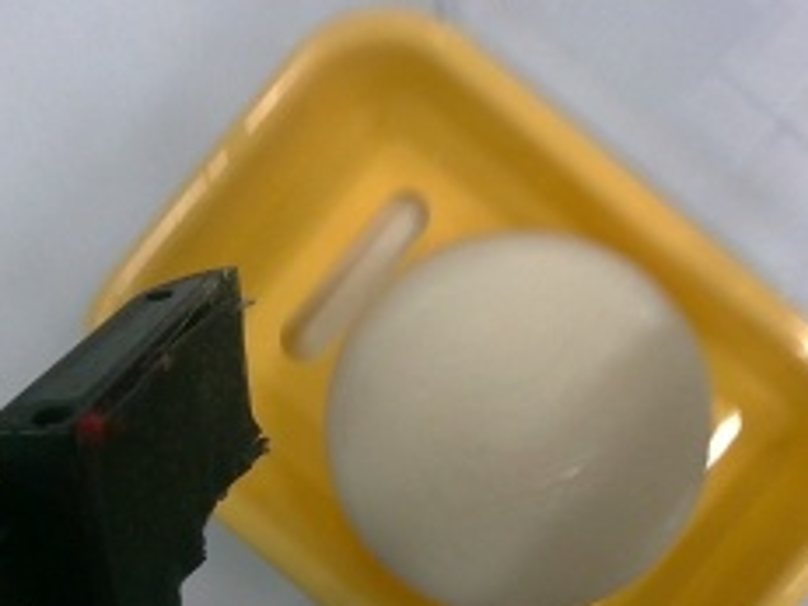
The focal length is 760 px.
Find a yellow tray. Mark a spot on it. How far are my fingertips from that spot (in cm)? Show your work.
Where the fingertips would meet: at (540, 341), depth ~ 11.4 cm
Yellow tray: at (390, 117), depth ~ 14.9 cm
Forward = object depth - fingertip depth = 14.9 - 11.4 = 3.5 cm
Right of the fingertips ~ -2.6 cm
Down from the fingertips ~ -4.2 cm
Total distance = sqrt(forward**2 + right**2 + down**2) = sqrt(3.5**2 + (-2.6)**2 + (-4.2)**2) = 6.1 cm
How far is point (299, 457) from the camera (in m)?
0.162
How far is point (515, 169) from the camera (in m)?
0.148
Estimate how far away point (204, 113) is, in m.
0.167
